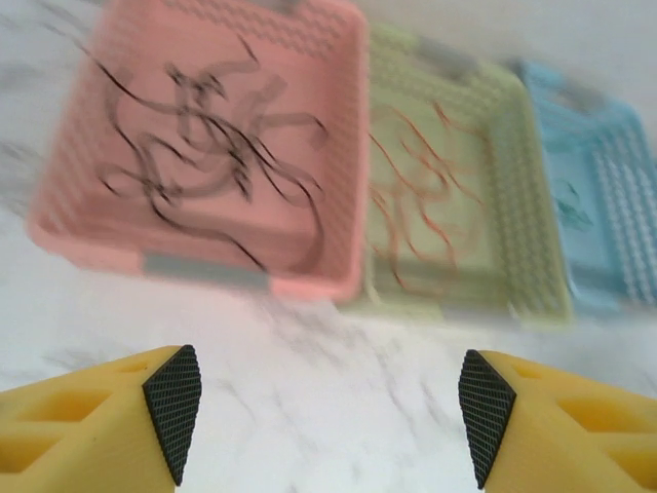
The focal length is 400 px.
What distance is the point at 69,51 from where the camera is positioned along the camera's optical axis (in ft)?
1.167

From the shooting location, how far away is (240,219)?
358 millimetres

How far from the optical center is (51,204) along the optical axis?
0.241 metres

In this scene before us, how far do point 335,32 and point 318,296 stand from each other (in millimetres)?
280

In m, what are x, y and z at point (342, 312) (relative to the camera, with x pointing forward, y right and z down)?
(0.367, 0.014, 0.061)

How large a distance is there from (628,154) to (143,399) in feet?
2.160

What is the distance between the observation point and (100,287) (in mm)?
302

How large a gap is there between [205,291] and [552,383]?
0.293 metres

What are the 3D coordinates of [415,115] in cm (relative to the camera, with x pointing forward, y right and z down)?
(48.7, 10.8, -15.8)

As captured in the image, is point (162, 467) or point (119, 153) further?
point (119, 153)

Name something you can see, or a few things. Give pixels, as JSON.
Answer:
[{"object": "pink basket", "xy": [82, 240]}]

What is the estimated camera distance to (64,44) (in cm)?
35.6

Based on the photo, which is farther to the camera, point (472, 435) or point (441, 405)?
point (441, 405)

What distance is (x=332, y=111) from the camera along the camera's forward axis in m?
0.414

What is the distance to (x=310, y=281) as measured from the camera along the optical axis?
0.275 m

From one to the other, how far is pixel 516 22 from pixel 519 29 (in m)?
0.012

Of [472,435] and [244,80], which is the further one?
[244,80]

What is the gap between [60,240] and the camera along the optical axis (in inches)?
8.96
